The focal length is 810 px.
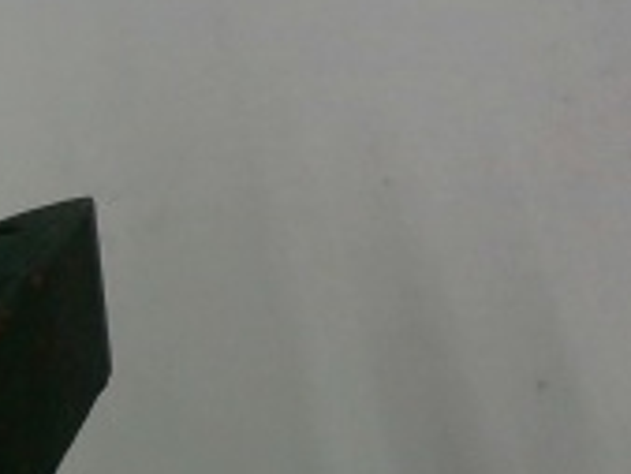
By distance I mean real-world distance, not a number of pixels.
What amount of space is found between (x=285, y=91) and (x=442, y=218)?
51 millimetres

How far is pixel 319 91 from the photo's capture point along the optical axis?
0.203 metres

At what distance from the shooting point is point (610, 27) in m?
0.192

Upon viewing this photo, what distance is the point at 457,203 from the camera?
191mm

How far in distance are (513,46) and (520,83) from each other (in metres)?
0.010

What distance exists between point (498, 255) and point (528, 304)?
0.043 feet

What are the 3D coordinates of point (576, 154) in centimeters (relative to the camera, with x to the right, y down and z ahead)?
(6.2, -2.0, 18.8)

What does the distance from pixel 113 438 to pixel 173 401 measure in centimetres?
1.6

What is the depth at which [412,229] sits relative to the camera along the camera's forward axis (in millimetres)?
192

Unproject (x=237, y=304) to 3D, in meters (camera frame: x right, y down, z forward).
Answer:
(-0.018, 0.016, 0.196)

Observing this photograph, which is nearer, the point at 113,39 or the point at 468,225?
the point at 468,225

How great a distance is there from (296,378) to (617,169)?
8.9cm

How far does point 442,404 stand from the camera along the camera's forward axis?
0.601 feet

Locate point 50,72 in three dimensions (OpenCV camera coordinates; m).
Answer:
(-0.070, -0.044, 0.217)

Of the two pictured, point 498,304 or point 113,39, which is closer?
point 498,304

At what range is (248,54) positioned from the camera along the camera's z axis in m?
0.208

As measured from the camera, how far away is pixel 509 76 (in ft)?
0.639

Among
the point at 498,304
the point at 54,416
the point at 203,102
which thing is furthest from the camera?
the point at 203,102

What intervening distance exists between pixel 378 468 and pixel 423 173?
0.069 meters

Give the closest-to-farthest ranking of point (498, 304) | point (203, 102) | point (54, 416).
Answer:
point (54, 416) → point (498, 304) → point (203, 102)

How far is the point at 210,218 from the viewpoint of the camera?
202 millimetres

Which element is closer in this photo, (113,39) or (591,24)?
(591,24)

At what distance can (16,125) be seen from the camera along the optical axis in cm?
21.6
